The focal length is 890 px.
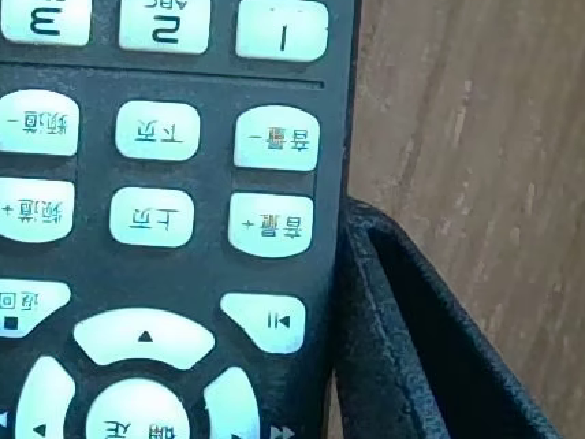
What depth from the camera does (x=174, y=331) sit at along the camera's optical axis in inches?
3.65

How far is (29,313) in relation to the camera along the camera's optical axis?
8.9 centimetres

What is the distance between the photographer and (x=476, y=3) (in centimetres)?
14.8

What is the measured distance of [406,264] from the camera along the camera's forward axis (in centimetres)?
10.1

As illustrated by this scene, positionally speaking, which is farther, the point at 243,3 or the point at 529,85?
the point at 529,85

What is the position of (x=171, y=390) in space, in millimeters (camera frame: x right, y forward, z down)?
(-13, 92, 18)

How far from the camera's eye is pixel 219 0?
0.094 metres

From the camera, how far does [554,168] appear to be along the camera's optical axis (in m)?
0.155

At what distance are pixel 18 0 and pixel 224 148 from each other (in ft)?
0.087

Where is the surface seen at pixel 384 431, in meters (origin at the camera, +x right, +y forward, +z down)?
(0.008, 0.087, 0.020)

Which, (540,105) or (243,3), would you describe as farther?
(540,105)

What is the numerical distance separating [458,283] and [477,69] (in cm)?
3.3

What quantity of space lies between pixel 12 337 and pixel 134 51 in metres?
0.032

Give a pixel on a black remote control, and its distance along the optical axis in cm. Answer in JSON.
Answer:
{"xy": [153, 148], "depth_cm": 9.2}

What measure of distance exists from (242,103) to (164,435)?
0.117 feet

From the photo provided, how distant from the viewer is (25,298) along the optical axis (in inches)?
3.49

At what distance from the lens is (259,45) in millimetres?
95
